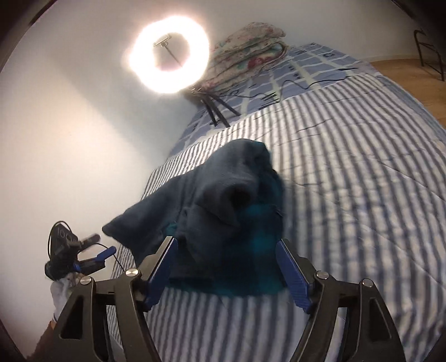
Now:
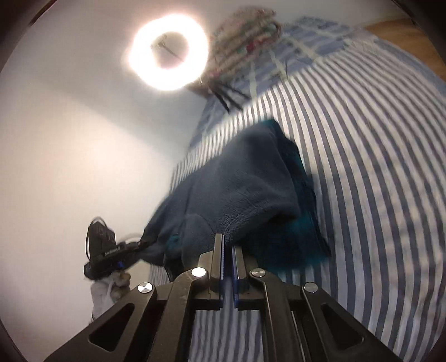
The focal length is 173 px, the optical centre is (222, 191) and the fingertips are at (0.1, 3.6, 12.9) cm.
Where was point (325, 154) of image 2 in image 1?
[302, 183]
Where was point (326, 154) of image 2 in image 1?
[303, 183]
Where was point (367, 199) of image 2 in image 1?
[338, 237]
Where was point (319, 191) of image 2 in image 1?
[288, 221]
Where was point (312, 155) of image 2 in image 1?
[287, 183]
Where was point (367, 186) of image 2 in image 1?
[340, 224]
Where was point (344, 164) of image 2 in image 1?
[319, 197]
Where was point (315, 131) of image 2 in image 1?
[296, 158]
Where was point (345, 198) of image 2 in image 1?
[314, 233]
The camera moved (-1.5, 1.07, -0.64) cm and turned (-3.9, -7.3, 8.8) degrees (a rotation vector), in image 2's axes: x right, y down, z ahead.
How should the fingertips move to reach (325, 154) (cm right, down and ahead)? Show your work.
Same point in image 1: (302, 183)
Lens distortion: too large to triangulate
Depth: about 23.3 cm
Right of the camera: about 16.3 cm
Down from the camera: about -5.9 cm
Offset = (right, down, depth) - fingertips = (16.3, -5.9, 23.3) - (0.1, 3.6, 12.9) = (16.2, -9.5, 10.4) cm
Would the fingertips close on that exact spot? no
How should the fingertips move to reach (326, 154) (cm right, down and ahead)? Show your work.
Same point in image 1: (303, 183)
Lens distortion: too large to triangulate
Depth: about 23.2 cm
Right of the camera: about 16.4 cm
Down from the camera: about -5.9 cm
Offset = (right, down, depth) - fingertips = (16.4, -5.9, 23.2) - (0.1, 3.6, 12.9) = (16.3, -9.5, 10.3) cm
Would the fingertips close on that exact spot? no
